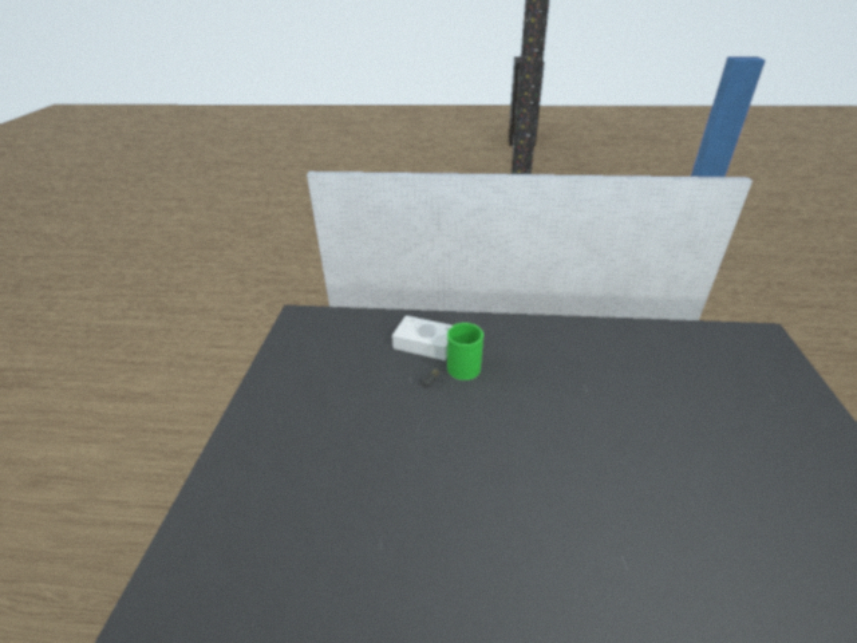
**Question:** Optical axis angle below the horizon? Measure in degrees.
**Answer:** 37

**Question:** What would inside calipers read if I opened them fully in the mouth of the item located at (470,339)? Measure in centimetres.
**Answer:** 5.9

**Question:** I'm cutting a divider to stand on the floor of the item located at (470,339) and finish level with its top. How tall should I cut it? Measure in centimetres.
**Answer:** 8.0

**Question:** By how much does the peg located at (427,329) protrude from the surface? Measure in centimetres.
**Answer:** 1.0

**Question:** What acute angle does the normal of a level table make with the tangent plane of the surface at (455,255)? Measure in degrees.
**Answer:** 0

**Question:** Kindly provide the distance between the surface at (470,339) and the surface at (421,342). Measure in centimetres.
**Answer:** 9.7

